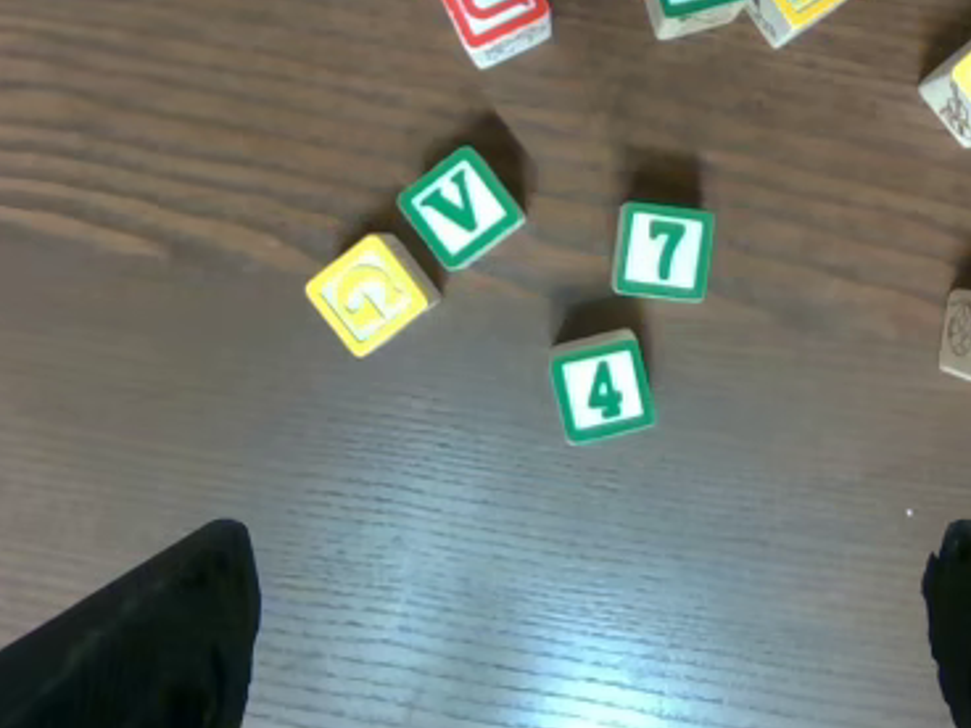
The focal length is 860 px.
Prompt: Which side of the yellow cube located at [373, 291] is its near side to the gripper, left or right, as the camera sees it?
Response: Right.

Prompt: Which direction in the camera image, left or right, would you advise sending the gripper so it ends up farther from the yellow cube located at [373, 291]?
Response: Right.

